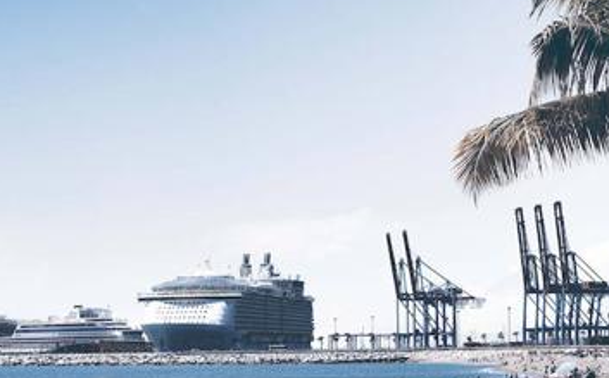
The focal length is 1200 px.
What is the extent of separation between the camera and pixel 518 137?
13.0 m

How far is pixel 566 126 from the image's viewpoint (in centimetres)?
1342

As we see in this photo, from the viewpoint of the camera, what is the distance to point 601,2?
13.1 meters

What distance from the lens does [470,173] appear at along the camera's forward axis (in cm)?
1308

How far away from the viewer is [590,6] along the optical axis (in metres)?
13.2

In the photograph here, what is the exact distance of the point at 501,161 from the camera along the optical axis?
13115 mm

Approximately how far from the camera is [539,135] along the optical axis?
520 inches

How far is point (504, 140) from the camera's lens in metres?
13.0
